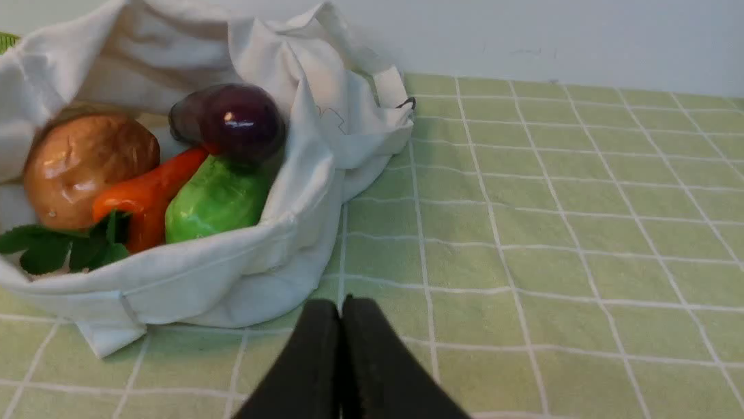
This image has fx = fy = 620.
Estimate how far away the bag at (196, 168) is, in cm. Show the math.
True size ≈ 20.1 cm
Edge pixels: (10, 48), (330, 255)
Size in the image = √((330 - 10)² + (255 - 48)²) = 381 px
Depth = focal length × true size / size in the image = 620 × 20.1 / 381 = 32.7 cm
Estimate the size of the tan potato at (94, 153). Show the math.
True size ≈ 8.0 cm
Edge pixels: (34, 210), (133, 119)
Size in the image = √((133 - 34)² + (210 - 119)²) = 134 px
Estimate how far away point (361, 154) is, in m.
0.389
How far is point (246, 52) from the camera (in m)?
0.355
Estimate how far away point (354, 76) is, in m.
0.463
